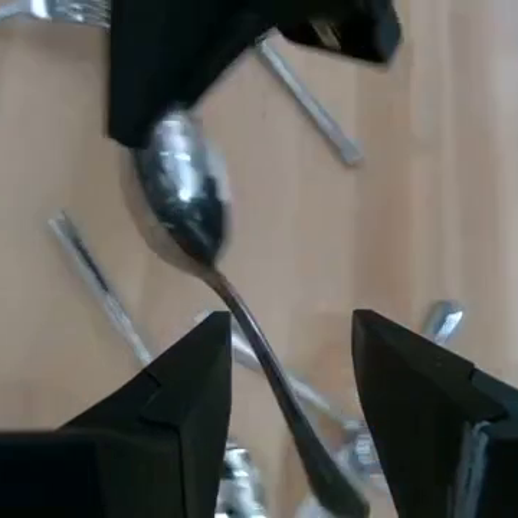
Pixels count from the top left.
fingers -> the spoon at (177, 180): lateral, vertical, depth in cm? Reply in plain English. 3.1 cm to the left, 2.8 cm up and 4.1 cm forward to reach the spoon at (177, 180).
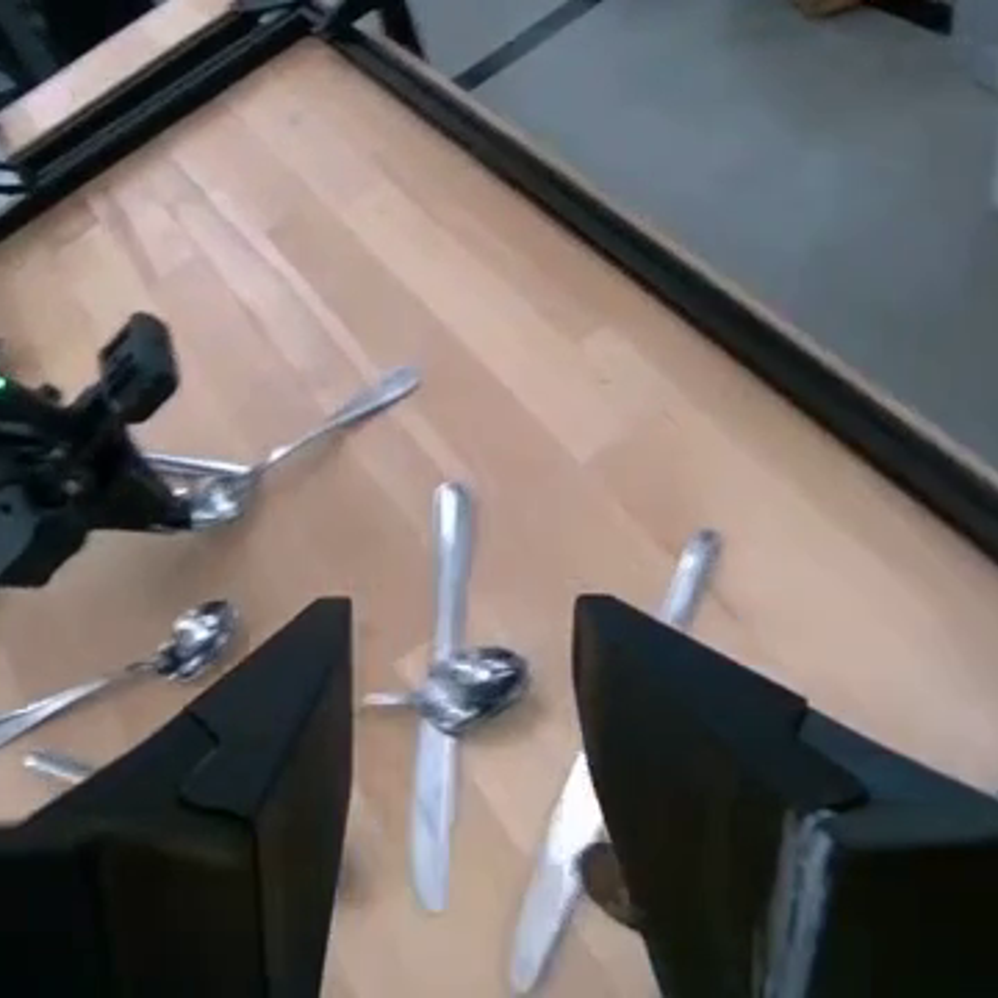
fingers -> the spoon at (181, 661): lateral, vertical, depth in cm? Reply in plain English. 11.7 cm to the left, 19.8 cm down and 32.4 cm forward to reach the spoon at (181, 661).
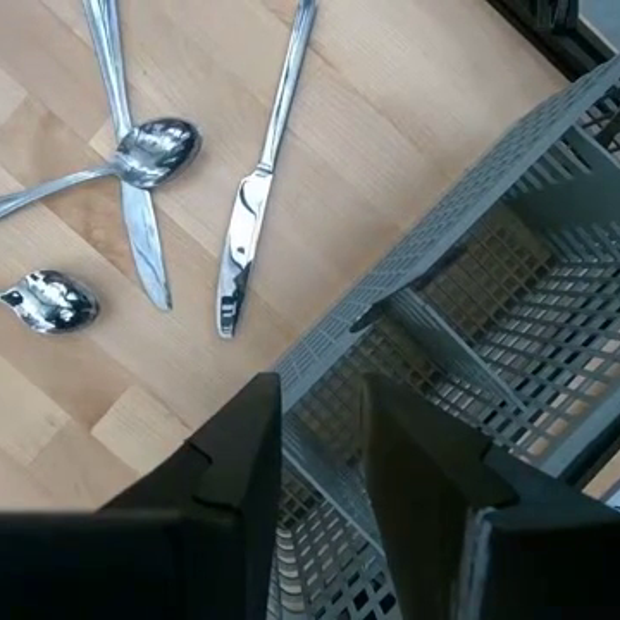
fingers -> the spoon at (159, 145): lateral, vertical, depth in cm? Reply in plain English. 7.7 cm to the left, 2.8 cm up and 25.0 cm forward to reach the spoon at (159, 145).
